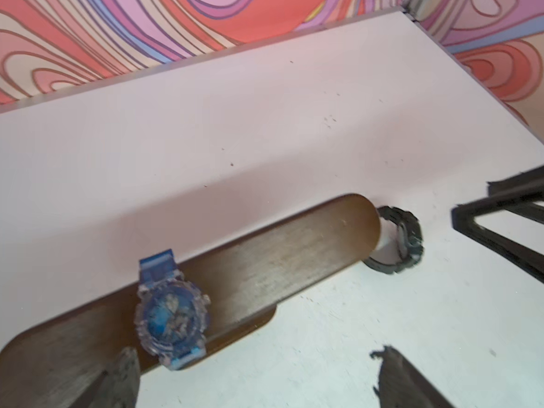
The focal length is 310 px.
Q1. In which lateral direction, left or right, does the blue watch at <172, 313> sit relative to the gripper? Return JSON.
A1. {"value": "left"}

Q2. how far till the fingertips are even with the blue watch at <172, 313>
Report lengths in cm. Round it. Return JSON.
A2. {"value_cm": 6}

